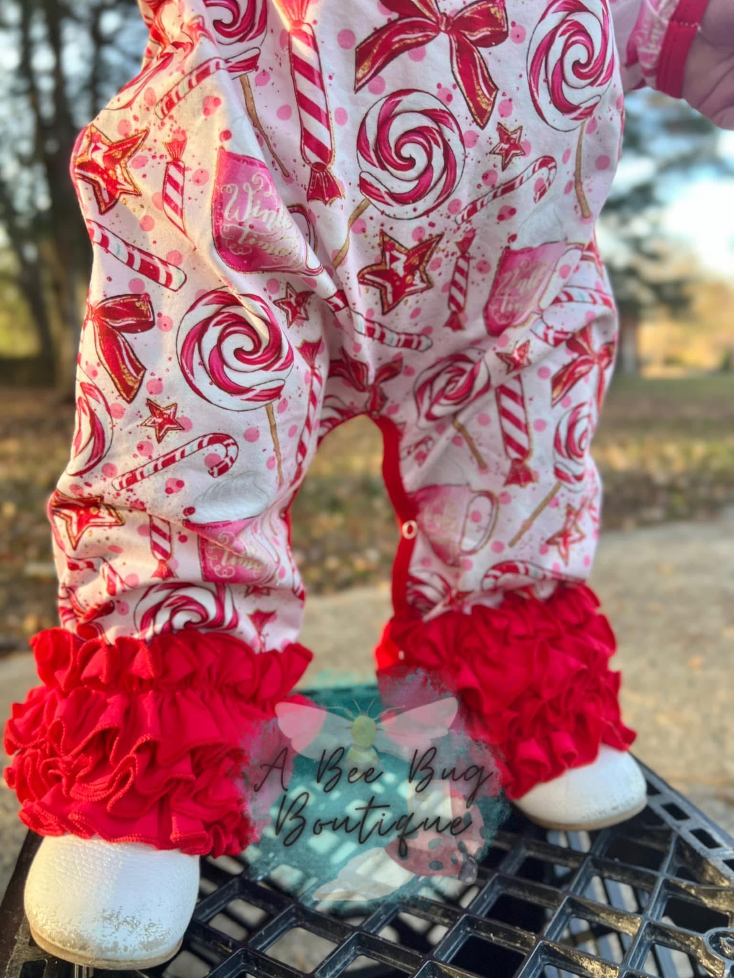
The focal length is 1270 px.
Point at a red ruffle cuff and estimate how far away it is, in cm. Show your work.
Pixel: (519, 678)
Edge pixels: (385, 627), (634, 735)
Span in pixels = √((634 − 385)² + (735 − 627)²) = 271 px
Real span ≈ 11.8 cm
Distance = focal length × real span / span in pixels = 1270 × 11.8 / 271 = 55.3 cm
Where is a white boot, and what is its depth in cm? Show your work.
Pixel: (110, 902)
Edge pixels: (26, 896), (192, 906)
Span in pixels = √((192 − 26)² + (906 − 896)²) = 166 px
Real span ≈ 6.2 cm
Distance = focal length × real span / span in pixels = 1270 × 6.2 / 166 = 47.4 cm
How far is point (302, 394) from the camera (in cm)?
49.8
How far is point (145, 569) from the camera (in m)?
0.489
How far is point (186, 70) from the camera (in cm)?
46.6
